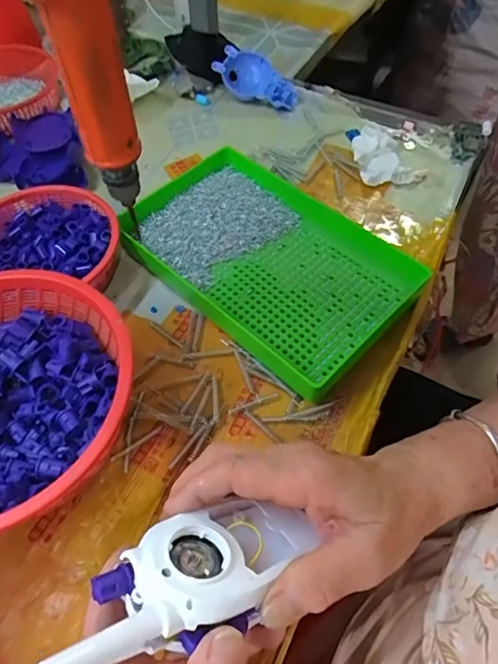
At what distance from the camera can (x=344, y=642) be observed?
0.32 metres

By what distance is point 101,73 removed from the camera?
0.25 meters

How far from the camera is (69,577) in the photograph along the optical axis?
30.9 centimetres

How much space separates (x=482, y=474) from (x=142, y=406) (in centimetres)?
23.3

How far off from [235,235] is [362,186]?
154mm

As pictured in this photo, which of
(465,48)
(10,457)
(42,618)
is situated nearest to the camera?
(42,618)

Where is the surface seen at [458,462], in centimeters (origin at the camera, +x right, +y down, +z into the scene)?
(12.4, 7.7, 28.5)

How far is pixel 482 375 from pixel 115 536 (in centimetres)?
112.1

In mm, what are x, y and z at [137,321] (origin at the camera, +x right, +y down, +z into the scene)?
(-97, -10, 419)

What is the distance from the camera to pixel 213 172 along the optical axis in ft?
1.59

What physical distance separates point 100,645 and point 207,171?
0.41 meters

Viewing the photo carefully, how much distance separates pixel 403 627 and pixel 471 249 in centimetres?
66.6

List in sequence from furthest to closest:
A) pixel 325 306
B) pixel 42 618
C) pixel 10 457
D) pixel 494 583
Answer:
1. pixel 325 306
2. pixel 10 457
3. pixel 42 618
4. pixel 494 583

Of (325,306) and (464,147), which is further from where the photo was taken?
(464,147)

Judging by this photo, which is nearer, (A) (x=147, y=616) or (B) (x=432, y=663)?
(A) (x=147, y=616)

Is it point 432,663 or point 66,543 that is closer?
point 432,663

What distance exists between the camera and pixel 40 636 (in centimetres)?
29.3

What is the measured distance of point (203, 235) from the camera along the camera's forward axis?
447mm

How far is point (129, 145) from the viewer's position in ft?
0.95

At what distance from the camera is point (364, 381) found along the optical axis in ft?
1.27

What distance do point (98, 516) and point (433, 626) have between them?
0.22 meters

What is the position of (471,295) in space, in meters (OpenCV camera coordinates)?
(0.426, -0.070, 0.925)

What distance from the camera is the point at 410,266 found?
40.5cm
